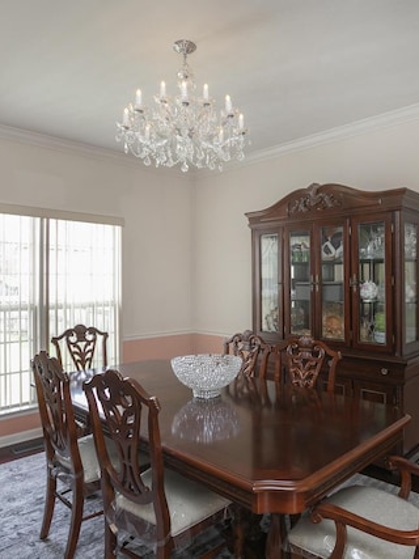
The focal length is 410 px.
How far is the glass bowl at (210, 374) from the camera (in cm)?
221.5
